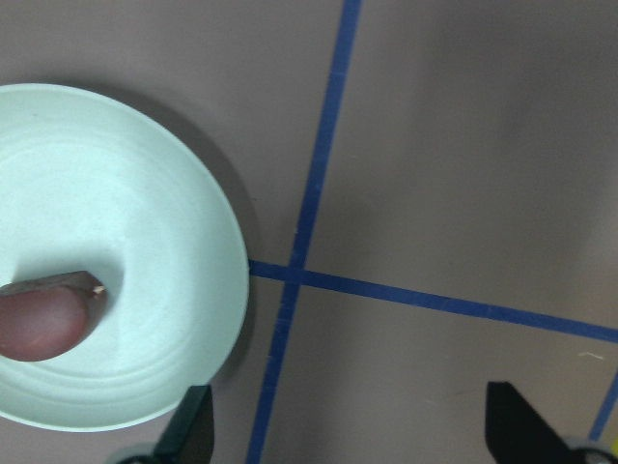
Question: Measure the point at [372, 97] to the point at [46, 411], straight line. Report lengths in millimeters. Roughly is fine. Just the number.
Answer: 271

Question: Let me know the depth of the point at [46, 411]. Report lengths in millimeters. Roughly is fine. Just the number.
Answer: 271

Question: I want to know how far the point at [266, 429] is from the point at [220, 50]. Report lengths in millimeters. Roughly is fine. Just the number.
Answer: 243

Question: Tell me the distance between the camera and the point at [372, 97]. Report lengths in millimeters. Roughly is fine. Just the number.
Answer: 254

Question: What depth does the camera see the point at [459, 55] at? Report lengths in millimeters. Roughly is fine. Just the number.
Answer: 252

